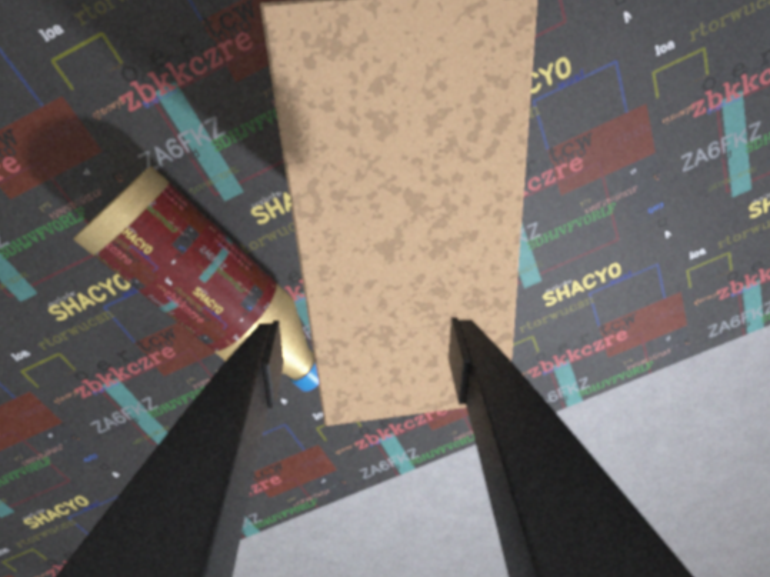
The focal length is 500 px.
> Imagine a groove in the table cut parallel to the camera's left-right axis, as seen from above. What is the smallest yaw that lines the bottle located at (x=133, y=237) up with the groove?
52 deg
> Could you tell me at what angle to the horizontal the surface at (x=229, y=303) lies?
27 deg
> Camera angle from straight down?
31 deg
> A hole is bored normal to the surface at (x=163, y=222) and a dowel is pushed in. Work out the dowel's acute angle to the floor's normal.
47 deg
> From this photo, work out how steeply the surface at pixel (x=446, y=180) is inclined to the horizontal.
0 deg
